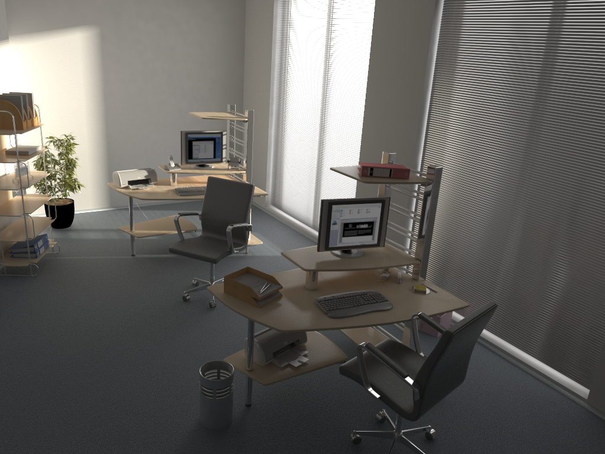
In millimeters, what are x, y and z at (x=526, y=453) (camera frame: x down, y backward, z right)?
(1391, -3224, 1376)

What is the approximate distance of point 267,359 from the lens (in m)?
3.41

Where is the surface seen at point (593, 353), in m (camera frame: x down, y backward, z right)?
(0.89, -3.69, 2.05)

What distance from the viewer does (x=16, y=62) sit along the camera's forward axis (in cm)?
602

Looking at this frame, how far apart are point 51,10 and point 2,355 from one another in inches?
163

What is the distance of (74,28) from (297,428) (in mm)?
5368

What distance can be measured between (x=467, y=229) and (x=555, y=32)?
165 centimetres

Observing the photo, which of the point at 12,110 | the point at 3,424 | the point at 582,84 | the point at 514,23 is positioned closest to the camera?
the point at 3,424

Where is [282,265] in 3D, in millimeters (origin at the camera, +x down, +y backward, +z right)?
(420, -5691, -215)

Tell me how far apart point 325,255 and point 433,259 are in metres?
1.61

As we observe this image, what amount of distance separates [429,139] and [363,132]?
88cm

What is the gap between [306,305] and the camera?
10.8 feet

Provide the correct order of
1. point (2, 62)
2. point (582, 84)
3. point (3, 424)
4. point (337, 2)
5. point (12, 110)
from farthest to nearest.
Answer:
point (337, 2), point (2, 62), point (12, 110), point (582, 84), point (3, 424)

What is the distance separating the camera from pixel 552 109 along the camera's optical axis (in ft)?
12.2

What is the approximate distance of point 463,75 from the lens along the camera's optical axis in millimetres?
4340

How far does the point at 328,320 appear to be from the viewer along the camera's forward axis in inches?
124

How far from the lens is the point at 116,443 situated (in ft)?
10.1

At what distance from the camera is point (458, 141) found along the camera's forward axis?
447 cm

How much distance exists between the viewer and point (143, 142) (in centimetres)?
707

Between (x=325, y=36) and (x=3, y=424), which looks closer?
(x=3, y=424)

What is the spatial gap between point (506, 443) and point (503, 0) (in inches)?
124

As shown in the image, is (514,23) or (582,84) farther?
(514,23)

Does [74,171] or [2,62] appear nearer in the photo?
[2,62]
